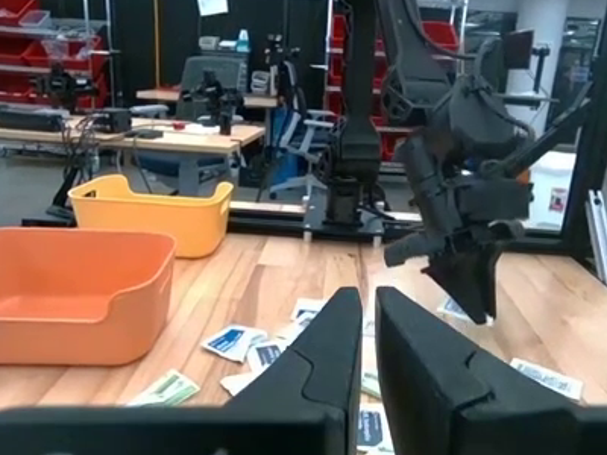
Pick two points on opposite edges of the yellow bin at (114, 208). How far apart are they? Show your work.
Actual span ≈ 19.2 cm
Edge pixels: (75, 210), (226, 221)
Span in pixels = √((226 − 75)² + (221 − 210)²) = 151 px
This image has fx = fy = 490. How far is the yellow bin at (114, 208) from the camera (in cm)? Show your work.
Distance = focal length × actual span ÷ span in pixels = 490 × 19.2 ÷ 151 = 62.3 cm
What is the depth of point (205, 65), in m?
2.75
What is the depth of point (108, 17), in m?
4.46
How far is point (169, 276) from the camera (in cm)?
45.8
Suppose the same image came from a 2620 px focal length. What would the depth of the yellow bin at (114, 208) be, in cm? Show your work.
Distance = focal length × actual span ÷ span in pixels = 2620 × 19.2 ÷ 151 = 333.1 cm
